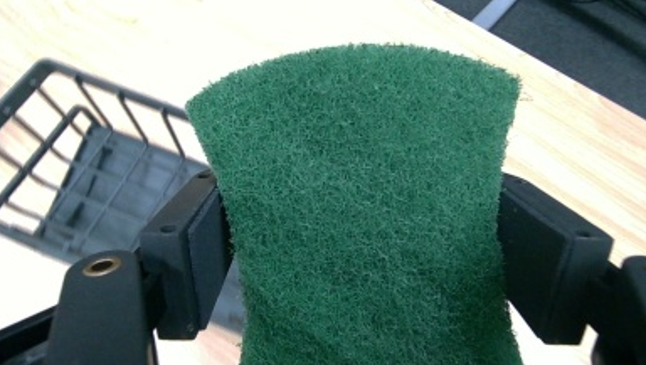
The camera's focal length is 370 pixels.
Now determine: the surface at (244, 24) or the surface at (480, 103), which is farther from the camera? the surface at (244, 24)
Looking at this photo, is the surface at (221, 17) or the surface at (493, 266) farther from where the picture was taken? the surface at (221, 17)
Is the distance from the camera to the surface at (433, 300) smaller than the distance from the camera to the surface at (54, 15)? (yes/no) yes
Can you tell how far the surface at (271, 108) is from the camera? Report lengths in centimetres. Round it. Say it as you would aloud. seven centimetres
